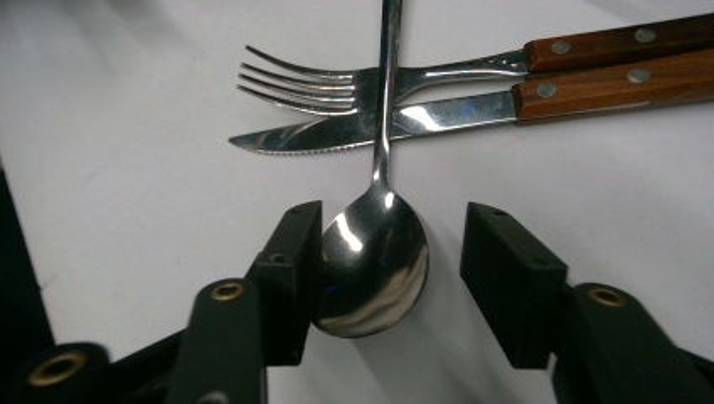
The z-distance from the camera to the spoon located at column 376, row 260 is 9.2 cm.
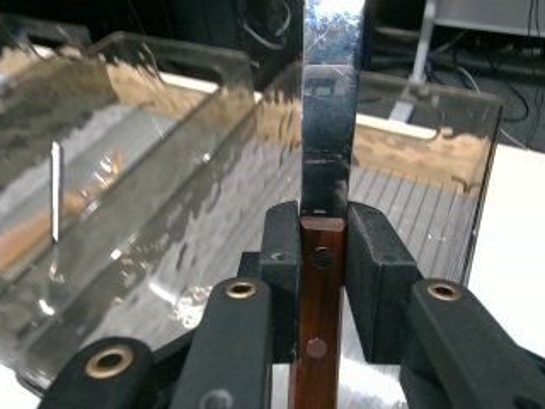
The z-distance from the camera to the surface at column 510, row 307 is 22.0 cm.
